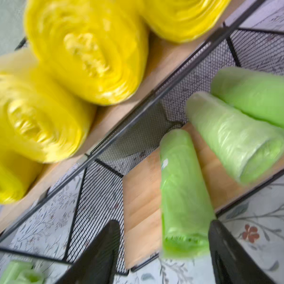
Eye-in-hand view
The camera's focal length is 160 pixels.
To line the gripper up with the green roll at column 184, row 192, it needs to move 20 millimetres to the right.
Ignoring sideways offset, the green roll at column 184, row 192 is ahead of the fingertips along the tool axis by 57 millimetres.
